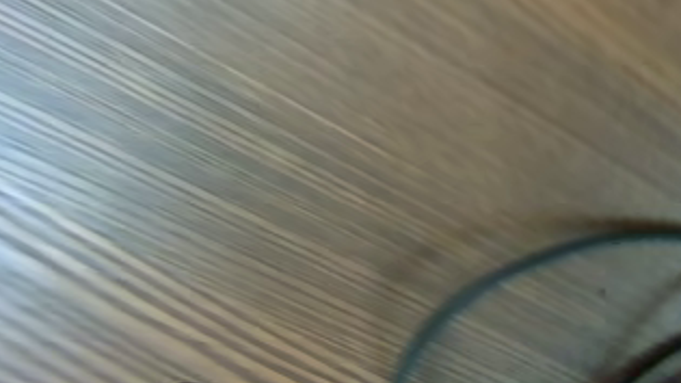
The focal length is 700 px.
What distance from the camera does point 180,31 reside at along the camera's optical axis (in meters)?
0.197

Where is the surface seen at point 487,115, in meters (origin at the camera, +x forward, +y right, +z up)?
(0.199, 0.043, 0.022)

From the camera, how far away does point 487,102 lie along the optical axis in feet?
0.649

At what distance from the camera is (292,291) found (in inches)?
8.71

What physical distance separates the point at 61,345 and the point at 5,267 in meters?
0.029

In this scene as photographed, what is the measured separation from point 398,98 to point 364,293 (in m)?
0.062

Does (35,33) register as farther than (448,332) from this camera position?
No

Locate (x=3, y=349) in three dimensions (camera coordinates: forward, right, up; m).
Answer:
(0.233, -0.100, -0.048)

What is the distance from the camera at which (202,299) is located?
0.224 metres

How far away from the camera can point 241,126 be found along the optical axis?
0.672 ft

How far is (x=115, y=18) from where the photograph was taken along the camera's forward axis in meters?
0.197

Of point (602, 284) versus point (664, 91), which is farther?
point (602, 284)

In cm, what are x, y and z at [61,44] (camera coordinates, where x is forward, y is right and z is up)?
(20.1, -7.2, 3.9)

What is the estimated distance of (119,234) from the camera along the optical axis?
0.716ft

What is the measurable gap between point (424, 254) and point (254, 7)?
0.086 m

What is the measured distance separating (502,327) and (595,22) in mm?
100

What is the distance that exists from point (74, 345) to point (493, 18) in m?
0.160

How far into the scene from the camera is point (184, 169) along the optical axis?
21.0 cm

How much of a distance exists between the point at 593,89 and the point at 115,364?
0.168 metres

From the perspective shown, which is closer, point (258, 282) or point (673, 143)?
point (673, 143)

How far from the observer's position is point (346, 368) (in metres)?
0.230
